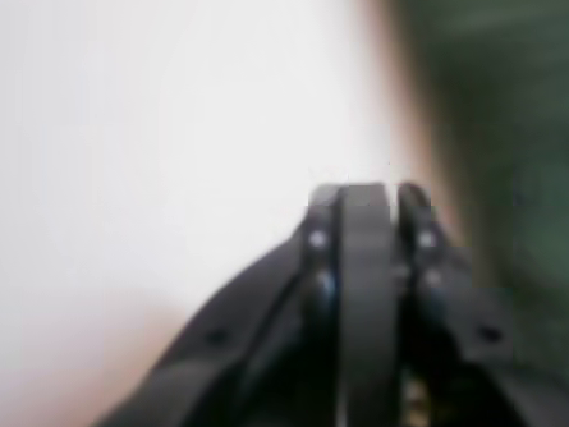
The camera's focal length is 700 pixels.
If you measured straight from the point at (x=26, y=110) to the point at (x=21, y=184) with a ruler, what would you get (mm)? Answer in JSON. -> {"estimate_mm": 24}
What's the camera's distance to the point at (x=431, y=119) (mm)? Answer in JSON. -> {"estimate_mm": 199}
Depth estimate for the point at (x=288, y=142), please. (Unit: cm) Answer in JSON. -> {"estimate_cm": 21.1}
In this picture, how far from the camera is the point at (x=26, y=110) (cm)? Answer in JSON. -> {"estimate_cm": 24.0}
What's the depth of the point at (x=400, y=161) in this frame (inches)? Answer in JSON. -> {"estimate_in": 7.9}
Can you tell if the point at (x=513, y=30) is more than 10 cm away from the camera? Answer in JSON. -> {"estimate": true}
